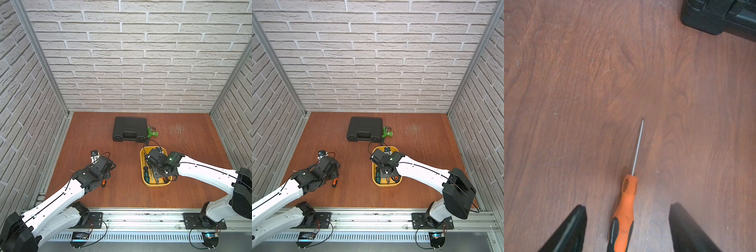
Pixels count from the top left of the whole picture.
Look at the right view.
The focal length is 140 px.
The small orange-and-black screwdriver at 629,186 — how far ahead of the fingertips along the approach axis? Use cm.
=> 5.9 centimeters
